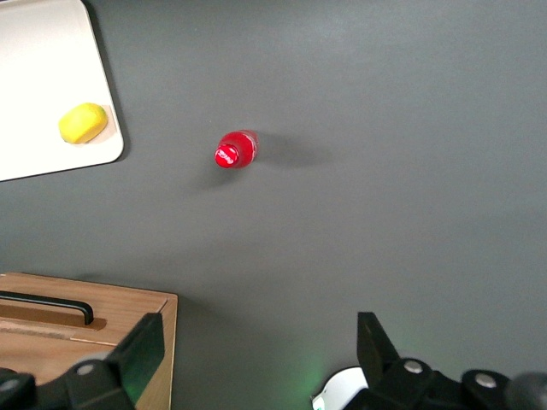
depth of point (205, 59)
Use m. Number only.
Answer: 0.524
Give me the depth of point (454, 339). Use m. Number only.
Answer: 0.645
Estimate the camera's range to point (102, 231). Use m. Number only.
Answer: 0.594
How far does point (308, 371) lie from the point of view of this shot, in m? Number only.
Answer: 0.664
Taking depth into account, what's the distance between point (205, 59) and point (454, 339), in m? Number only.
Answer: 0.692
